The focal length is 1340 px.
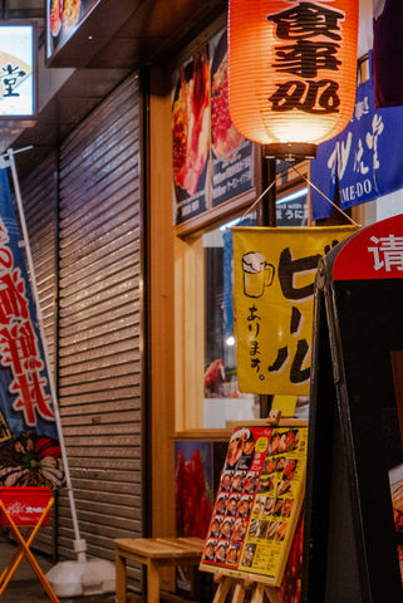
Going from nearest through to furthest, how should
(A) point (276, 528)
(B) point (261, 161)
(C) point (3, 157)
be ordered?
1. (A) point (276, 528)
2. (B) point (261, 161)
3. (C) point (3, 157)

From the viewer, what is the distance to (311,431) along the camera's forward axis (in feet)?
13.2

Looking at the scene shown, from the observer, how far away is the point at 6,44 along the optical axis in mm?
13361

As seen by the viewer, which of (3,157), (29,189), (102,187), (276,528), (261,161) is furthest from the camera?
(29,189)

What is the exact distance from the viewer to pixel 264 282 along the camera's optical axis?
737 cm

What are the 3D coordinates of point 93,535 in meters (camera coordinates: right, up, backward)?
(-1.11, -2.39, -13.73)

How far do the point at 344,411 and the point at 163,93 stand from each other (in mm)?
8472

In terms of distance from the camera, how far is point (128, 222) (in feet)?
40.8

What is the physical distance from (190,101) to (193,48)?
1.45 ft

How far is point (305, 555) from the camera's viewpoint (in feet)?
12.9

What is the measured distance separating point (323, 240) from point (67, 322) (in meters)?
8.51

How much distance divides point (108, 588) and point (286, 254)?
232 inches

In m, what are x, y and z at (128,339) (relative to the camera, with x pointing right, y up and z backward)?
(-0.68, -0.36, -12.51)

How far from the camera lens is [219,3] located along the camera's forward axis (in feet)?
33.4

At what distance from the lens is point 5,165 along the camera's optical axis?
36.8ft

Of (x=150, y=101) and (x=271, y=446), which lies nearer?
(x=271, y=446)

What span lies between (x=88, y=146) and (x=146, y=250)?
2723 millimetres

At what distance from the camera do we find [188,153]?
441 inches

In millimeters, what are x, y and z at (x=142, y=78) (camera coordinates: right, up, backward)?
(-527, 1990, -11882)

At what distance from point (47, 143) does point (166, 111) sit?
4356mm

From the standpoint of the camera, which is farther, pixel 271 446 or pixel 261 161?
pixel 261 161

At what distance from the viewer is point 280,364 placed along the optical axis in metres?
7.31

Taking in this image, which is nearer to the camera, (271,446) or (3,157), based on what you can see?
(271,446)
